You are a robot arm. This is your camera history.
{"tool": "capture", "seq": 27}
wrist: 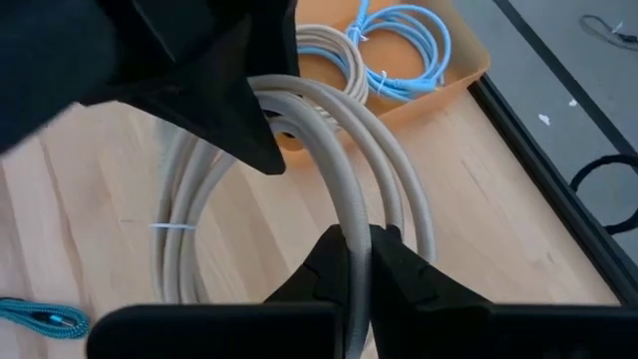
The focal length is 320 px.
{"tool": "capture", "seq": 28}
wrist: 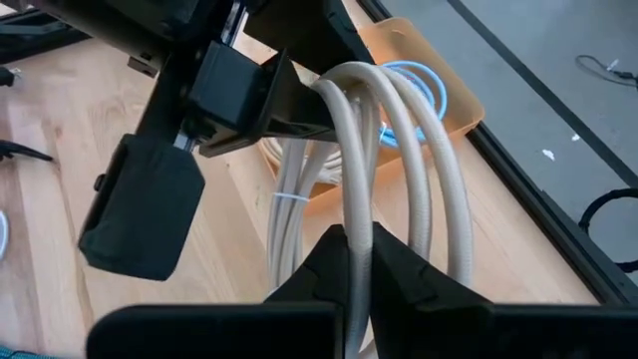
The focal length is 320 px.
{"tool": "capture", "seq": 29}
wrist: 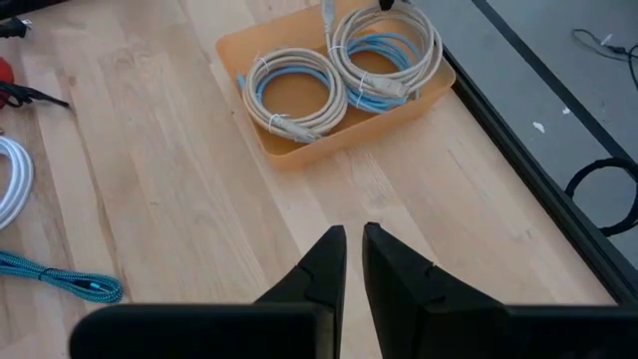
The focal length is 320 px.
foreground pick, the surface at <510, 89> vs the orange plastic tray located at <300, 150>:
The orange plastic tray located at <300, 150>.
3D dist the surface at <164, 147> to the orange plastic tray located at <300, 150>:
18.8cm.
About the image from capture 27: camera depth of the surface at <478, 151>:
38.7cm.
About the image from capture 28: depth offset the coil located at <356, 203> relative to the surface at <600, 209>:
-115.5cm.
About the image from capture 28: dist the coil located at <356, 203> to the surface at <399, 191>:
31.4cm.
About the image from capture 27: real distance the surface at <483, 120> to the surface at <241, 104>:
37.6cm.
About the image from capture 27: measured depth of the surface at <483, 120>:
40.0cm.
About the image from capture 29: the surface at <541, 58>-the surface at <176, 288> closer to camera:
The surface at <176, 288>.
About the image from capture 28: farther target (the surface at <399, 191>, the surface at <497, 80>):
The surface at <497, 80>.
